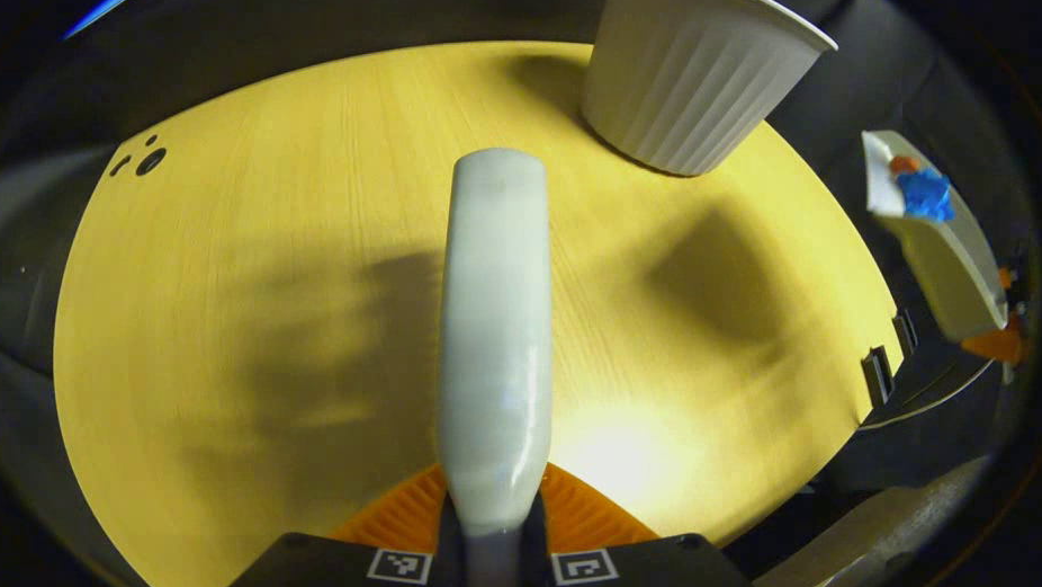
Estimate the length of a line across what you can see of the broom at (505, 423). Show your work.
Real span ~ 3.1 cm
Opposite edges: (437, 422), (550, 424)
Span in pixels = sqrt((550 - 437)**2 + (424 - 422)**2) = 113 px
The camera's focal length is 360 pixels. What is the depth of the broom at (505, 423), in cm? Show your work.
Distance = focal length * real span / span in pixels = 360 * 3.1 / 113 = 9.9 cm
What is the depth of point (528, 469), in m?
0.088
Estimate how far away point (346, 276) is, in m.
0.189
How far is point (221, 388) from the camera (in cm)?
15.9
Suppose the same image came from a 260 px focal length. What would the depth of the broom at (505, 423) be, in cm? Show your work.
Distance = focal length * real span / span in pixels = 260 * 3.1 / 113 = 7.1 cm
